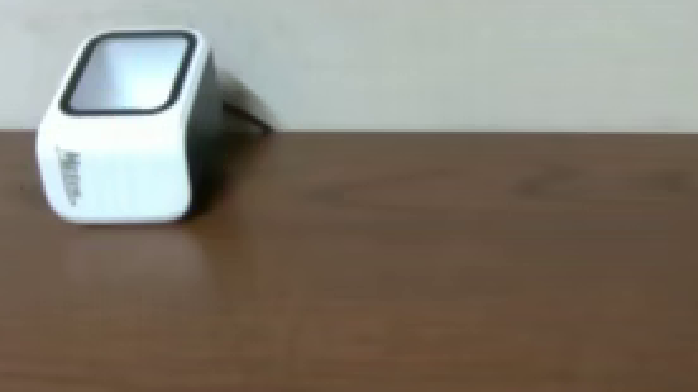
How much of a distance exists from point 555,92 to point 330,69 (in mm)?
163

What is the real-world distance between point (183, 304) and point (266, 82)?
0.232 m

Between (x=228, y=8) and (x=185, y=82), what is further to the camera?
(x=228, y=8)

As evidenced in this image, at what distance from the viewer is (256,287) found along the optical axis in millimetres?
448

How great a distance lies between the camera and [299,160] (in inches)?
23.14

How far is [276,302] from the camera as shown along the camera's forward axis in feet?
1.421

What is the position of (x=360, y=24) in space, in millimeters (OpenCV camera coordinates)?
(11, -119, 590)

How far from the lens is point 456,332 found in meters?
0.391

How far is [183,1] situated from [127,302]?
0.816 ft

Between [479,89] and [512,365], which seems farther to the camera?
[479,89]

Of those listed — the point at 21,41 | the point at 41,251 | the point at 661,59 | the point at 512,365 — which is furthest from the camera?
the point at 21,41

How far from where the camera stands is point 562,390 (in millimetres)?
343

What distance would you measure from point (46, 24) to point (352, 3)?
0.223 metres

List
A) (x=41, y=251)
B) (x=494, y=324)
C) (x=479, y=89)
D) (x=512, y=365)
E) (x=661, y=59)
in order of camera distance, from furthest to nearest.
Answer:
(x=479, y=89) > (x=661, y=59) > (x=41, y=251) > (x=494, y=324) > (x=512, y=365)

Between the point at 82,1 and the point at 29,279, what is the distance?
232 mm

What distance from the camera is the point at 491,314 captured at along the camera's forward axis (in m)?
0.400

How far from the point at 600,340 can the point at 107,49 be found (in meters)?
0.367

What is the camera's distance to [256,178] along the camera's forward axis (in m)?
0.569

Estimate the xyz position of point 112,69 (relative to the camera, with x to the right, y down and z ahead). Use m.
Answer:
(-0.143, -0.078, 0.554)

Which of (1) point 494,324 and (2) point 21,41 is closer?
(1) point 494,324

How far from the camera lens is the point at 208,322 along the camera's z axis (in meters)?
0.424

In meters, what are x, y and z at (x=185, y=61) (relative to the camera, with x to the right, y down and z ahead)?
(-0.097, -0.082, 0.544)

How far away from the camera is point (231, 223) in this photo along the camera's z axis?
51.7cm
